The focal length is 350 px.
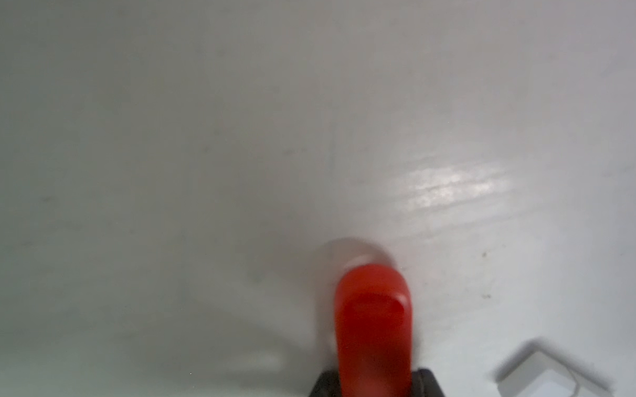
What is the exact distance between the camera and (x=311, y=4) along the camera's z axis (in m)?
0.050

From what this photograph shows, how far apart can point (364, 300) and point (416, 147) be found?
31 mm

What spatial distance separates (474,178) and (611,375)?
98mm

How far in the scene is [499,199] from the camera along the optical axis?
0.221 ft

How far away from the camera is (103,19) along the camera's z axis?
2.04 inches

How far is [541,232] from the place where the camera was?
72mm

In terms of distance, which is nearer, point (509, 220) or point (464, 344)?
point (509, 220)

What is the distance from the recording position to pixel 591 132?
0.059 m

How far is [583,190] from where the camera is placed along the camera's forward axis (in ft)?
0.216

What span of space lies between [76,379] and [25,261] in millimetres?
30

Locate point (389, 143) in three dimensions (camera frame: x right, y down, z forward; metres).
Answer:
(0.013, -0.009, 0.061)

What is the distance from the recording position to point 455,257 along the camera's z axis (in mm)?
75

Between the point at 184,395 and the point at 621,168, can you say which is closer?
the point at 621,168

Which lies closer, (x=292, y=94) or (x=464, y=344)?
(x=292, y=94)

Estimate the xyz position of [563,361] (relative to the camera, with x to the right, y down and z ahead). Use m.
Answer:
(0.075, 0.047, 0.098)

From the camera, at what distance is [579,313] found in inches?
3.42

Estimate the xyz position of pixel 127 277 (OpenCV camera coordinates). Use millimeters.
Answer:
(-34, 14, 74)

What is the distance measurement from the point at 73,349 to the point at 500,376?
0.350ft

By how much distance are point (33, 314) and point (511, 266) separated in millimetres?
98

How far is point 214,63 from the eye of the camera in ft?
0.178

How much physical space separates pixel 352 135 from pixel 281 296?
0.037 m
